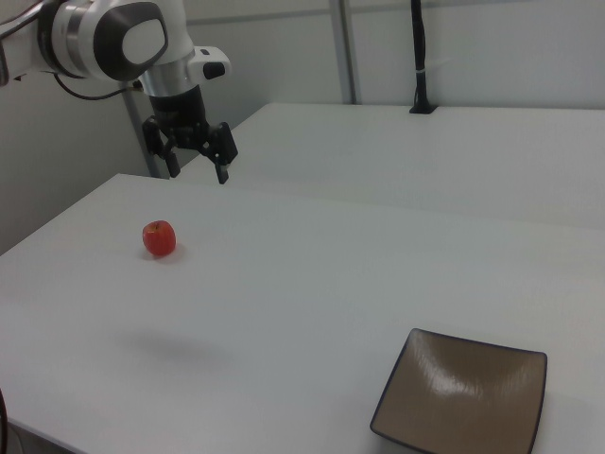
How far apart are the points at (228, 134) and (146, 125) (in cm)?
13.3
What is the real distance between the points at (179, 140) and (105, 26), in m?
0.250
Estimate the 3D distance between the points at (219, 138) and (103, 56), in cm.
22.6
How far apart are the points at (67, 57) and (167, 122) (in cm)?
17.6
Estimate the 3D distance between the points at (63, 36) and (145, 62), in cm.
9.8
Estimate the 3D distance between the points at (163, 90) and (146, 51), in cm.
9.6
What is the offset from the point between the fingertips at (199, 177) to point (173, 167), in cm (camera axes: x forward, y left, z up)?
0.2, 4.4, 1.6
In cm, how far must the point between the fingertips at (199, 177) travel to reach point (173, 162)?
5.1
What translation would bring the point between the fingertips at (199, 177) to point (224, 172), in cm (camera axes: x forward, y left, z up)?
-3.7, -4.6, 0.4
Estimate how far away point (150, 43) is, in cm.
71.6
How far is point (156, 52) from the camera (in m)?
0.727
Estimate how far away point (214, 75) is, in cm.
83.2
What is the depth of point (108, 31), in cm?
67.4
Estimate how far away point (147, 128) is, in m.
0.903
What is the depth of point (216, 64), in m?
0.824
